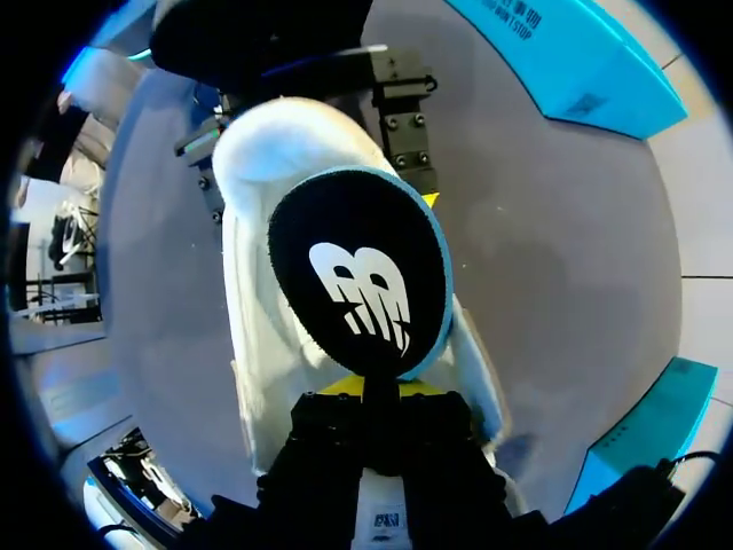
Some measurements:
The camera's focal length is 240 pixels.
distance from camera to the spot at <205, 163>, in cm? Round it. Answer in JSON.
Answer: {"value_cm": 9}
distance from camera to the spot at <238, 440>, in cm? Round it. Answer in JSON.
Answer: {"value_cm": 17}
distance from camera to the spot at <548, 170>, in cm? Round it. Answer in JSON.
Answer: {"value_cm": 17}
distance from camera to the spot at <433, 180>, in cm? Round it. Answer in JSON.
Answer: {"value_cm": 11}
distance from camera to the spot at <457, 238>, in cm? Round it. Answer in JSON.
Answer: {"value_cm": 17}
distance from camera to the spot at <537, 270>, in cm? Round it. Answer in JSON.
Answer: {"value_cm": 17}
